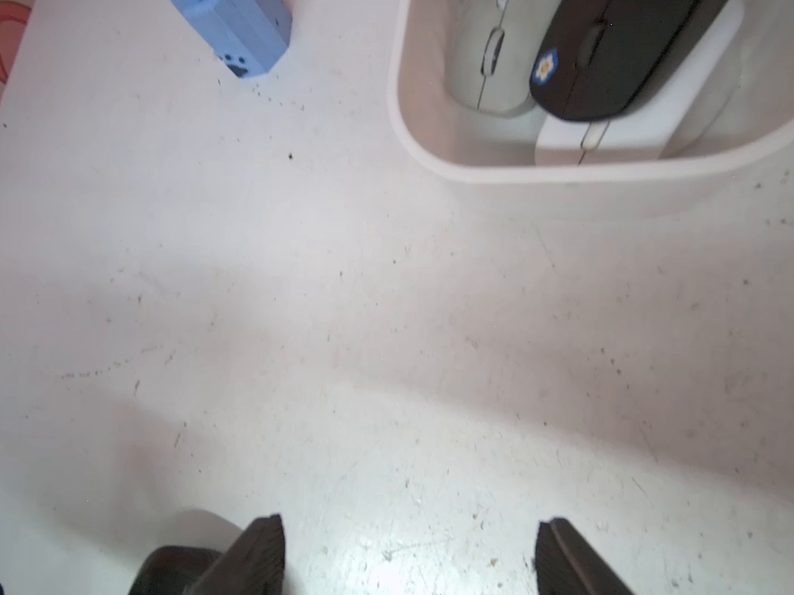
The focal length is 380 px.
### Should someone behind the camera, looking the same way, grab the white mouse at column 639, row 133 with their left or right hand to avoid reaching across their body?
right

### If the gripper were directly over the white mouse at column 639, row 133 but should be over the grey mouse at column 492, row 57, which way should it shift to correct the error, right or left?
left

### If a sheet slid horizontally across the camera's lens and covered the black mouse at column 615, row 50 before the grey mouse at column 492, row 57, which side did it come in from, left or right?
right

